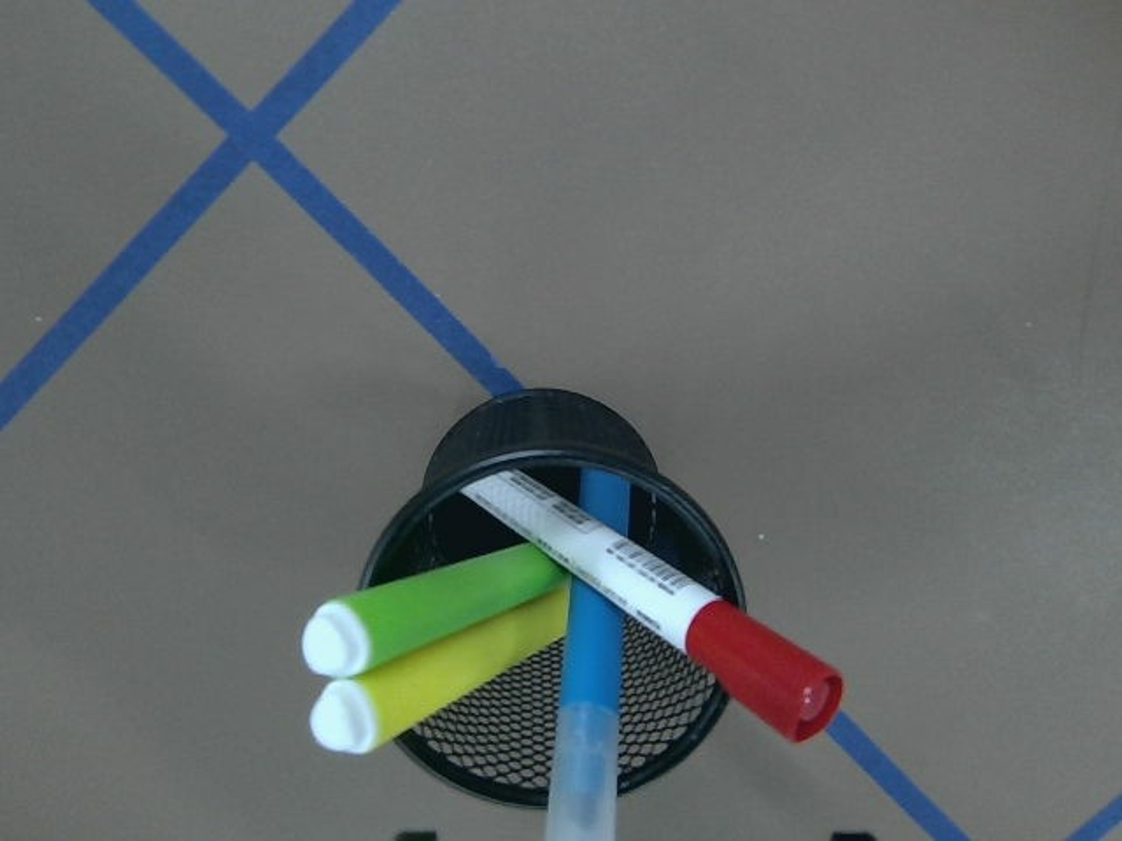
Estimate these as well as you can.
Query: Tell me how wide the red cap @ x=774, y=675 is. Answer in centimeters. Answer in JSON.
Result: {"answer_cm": 1.5}
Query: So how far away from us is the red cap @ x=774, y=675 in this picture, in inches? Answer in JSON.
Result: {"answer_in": 6.2}
